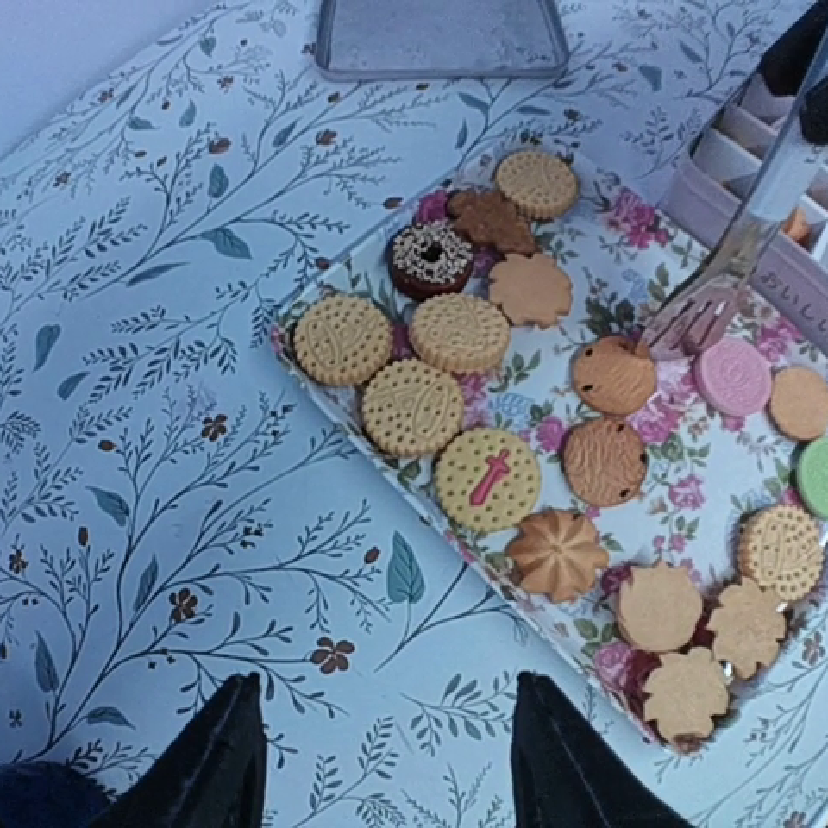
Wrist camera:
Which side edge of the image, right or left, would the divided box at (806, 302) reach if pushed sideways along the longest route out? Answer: Left
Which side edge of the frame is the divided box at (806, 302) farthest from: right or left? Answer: Left
